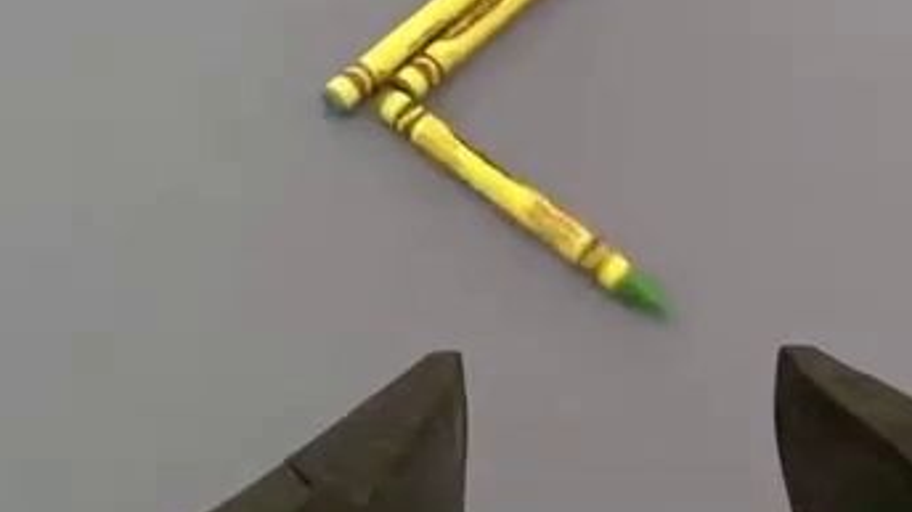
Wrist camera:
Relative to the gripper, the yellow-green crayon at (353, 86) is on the left.
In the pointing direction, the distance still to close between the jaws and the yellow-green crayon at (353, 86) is 131 millimetres.
